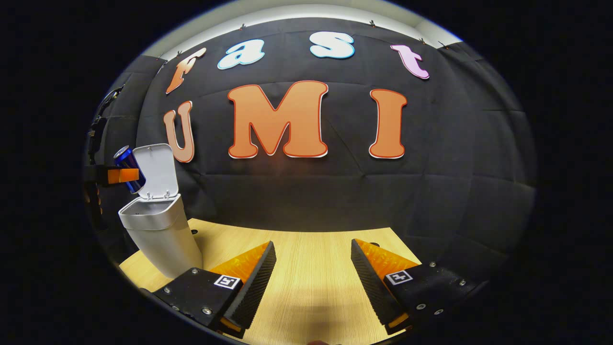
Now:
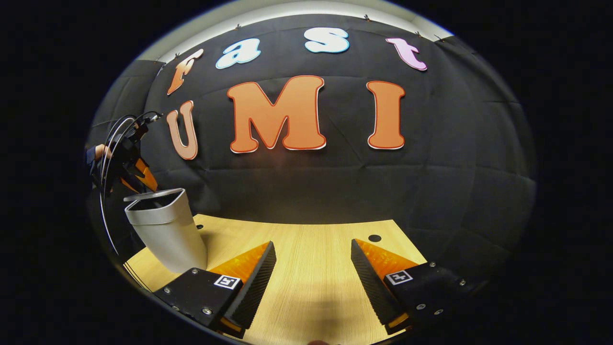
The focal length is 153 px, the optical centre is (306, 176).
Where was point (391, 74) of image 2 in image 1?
[394, 82]
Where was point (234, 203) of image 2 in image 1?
[230, 209]
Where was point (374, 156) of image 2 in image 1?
[374, 165]
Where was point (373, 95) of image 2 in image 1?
[376, 103]
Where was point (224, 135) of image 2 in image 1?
[223, 139]
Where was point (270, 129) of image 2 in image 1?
[271, 134]
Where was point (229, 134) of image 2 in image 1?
[227, 138]
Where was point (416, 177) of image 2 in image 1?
[414, 186]
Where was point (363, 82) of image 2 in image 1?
[367, 90]
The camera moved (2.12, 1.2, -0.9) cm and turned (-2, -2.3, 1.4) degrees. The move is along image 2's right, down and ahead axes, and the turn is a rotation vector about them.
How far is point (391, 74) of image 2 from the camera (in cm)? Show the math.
Match in image 1: (394, 82)
Lens distortion: too large to triangulate
Depth by eye: about 41.1 cm
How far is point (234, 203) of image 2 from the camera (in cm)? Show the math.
Match in image 1: (230, 209)
Lens distortion: too large to triangulate
Depth by eye: about 63.9 cm
